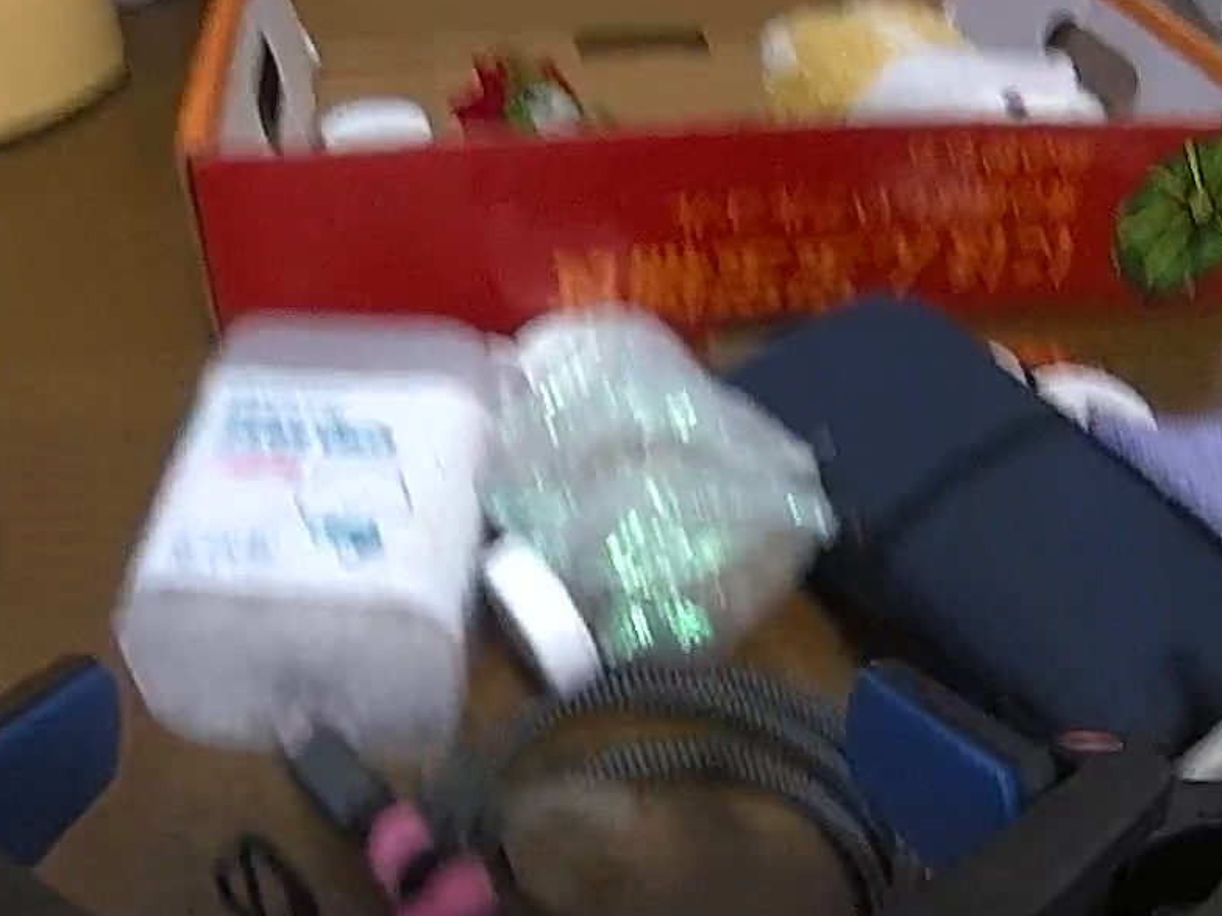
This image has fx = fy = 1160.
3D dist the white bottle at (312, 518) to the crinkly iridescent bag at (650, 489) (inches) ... 2.4
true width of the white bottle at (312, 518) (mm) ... 64
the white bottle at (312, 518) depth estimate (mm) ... 209
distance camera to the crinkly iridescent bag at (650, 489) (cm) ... 20.5
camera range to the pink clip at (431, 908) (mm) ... 169
